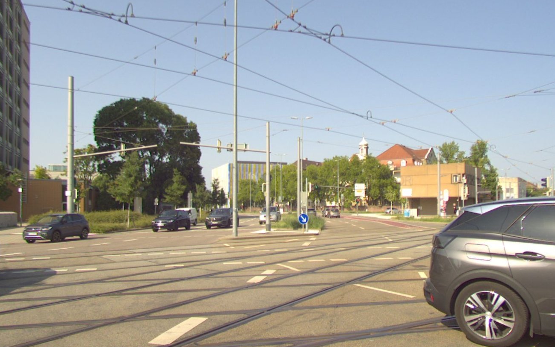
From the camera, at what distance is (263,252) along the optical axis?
540 inches

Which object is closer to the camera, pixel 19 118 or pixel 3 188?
pixel 3 188

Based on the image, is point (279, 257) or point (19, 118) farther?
point (19, 118)

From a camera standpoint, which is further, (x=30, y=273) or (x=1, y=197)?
(x=1, y=197)

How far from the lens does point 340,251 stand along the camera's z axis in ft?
44.7

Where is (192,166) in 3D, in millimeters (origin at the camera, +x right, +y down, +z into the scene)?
(-13521, -1080, 67690)

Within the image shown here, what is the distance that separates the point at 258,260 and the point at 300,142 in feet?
81.0

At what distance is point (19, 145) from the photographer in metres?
76.6

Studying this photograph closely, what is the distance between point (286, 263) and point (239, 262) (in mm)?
1198

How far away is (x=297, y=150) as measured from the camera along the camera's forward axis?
35271 mm

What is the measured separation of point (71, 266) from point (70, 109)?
74.7 feet

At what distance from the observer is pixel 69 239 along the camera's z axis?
78.5 feet

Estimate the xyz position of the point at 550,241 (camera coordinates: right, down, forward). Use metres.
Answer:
(2.66, 0.65, 4.21)

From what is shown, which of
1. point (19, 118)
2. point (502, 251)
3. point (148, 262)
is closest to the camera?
point (502, 251)

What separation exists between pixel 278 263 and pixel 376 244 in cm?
721

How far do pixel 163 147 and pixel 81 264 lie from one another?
2391 inches

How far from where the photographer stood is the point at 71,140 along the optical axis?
97.1 feet

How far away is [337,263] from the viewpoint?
10.4 m

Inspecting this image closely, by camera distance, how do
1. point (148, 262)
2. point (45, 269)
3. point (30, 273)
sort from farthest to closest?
point (148, 262) → point (45, 269) → point (30, 273)

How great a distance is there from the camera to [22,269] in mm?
9731

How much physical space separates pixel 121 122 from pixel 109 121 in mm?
3104

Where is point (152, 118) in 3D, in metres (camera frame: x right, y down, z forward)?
(-20.52, -8.65, 69.72)

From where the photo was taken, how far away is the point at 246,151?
96.0 feet
